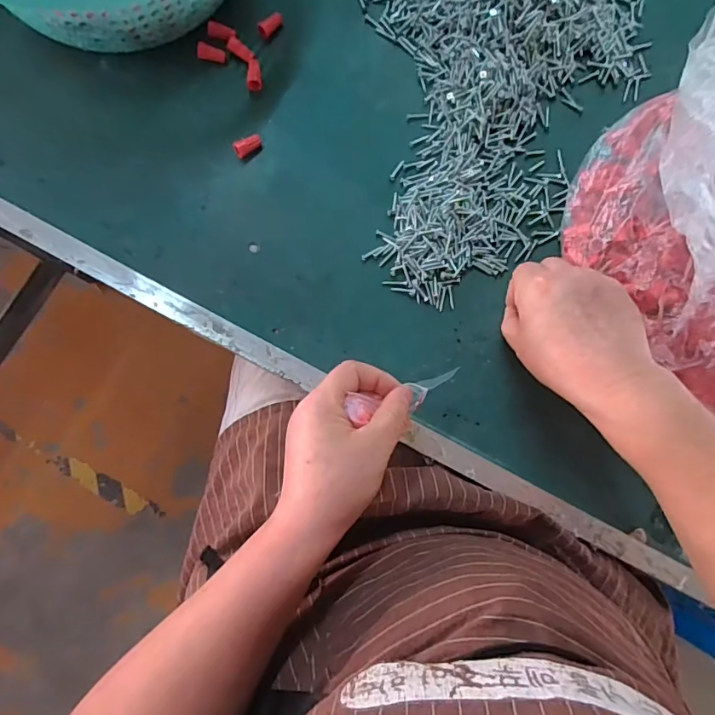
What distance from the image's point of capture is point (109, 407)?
1.109 meters

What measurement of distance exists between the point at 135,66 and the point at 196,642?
0.432 metres

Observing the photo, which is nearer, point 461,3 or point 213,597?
point 213,597

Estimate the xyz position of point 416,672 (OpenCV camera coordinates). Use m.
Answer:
(0.028, 0.149, 0.226)

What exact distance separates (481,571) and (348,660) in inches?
3.72

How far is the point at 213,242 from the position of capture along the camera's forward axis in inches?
15.46

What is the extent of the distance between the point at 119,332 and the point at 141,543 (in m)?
0.478

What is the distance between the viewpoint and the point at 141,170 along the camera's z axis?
1.286 feet

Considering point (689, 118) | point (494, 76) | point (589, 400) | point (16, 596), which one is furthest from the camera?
point (16, 596)

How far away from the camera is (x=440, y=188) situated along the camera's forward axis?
0.401 meters

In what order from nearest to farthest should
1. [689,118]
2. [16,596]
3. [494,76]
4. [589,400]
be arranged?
[589,400] < [689,118] < [494,76] < [16,596]

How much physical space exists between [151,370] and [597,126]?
1.007m

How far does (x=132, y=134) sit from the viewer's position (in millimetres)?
394

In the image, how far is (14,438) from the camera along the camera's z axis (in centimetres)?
104.8

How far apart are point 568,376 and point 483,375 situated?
90 mm

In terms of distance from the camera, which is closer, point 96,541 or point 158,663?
point 158,663

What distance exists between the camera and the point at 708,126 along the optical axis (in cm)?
34.5

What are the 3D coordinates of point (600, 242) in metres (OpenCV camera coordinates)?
(0.193, -0.091, 0.382)

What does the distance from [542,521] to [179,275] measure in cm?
35.4

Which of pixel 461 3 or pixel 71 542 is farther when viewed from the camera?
pixel 71 542

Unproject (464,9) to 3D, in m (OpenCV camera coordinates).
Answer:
(0.090, -0.293, 0.404)

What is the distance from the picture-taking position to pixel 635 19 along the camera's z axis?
435 millimetres

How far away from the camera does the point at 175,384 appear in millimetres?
1119
